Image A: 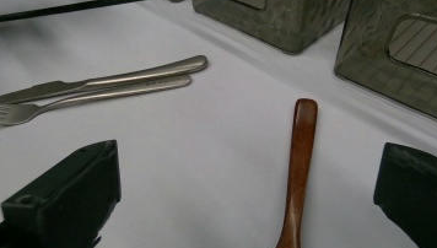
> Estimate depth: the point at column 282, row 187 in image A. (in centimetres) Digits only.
15.7
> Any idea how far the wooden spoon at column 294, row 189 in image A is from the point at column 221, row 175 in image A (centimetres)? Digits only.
4.5
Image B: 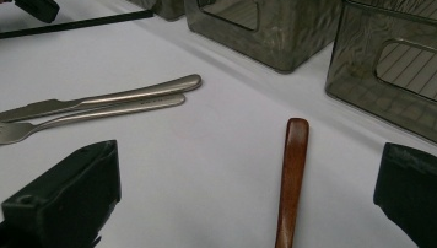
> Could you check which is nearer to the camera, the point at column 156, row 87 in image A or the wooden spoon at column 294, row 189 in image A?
wooden spoon at column 294, row 189 in image A
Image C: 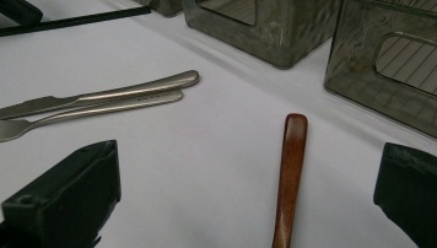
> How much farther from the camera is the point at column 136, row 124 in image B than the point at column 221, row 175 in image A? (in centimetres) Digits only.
5.2
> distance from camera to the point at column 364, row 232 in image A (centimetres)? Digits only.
13.5
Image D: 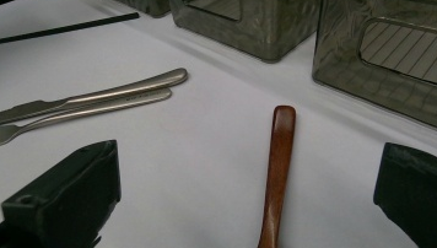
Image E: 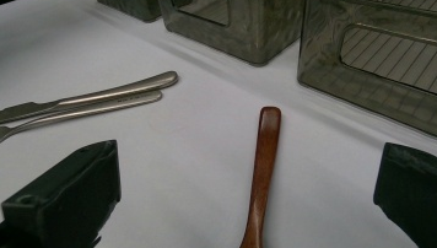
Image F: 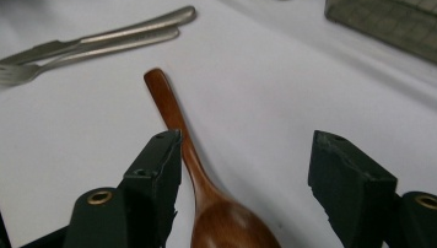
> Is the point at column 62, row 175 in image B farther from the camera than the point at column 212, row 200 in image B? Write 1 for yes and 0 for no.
0
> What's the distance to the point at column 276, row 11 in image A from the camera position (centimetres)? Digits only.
22.3
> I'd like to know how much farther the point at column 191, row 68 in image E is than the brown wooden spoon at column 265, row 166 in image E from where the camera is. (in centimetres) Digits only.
9.6
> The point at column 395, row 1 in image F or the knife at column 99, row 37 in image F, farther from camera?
knife at column 99, row 37 in image F
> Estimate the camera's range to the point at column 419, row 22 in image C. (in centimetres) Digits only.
14.7
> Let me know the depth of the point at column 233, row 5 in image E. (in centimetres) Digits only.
22.6
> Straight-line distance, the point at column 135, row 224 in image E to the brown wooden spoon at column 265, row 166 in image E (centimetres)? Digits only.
8.5
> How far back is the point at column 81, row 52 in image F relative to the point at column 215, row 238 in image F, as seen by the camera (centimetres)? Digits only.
14.0
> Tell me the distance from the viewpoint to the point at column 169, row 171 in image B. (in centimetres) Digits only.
18.4
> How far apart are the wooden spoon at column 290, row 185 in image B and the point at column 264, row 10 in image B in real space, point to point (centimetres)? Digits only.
14.2
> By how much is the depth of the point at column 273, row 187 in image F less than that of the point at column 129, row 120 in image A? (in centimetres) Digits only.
6.3
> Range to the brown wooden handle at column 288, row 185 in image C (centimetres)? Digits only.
15.7
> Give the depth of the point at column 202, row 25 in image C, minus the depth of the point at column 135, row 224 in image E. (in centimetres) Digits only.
13.8
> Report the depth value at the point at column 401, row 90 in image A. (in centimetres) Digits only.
18.2
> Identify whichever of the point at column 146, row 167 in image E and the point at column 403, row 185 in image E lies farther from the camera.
point at column 146, row 167 in image E
